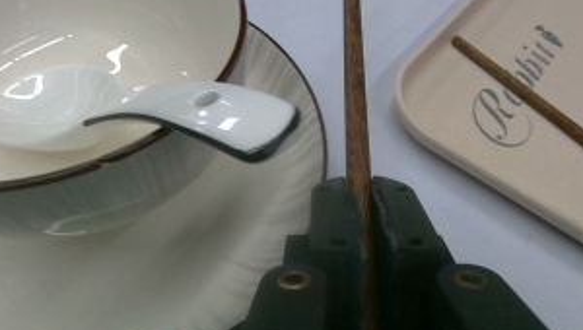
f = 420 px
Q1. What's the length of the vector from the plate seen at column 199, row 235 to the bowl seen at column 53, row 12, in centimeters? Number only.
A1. 9.7

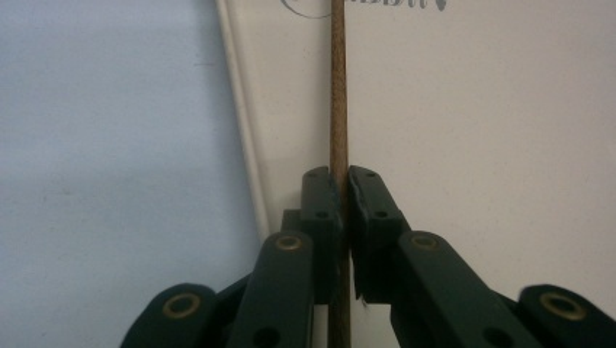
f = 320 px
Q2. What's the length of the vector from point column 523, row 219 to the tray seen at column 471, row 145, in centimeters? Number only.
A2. 4.3

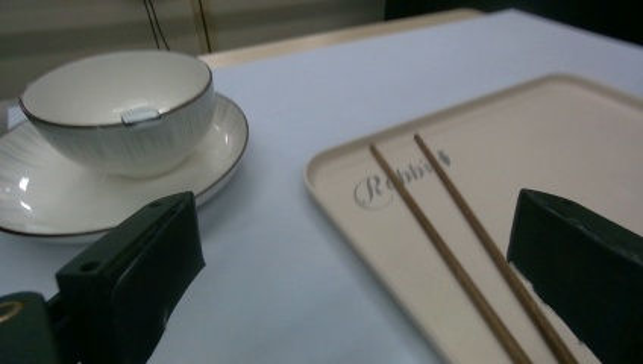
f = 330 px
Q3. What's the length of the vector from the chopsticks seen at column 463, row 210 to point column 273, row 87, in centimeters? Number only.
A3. 24.1

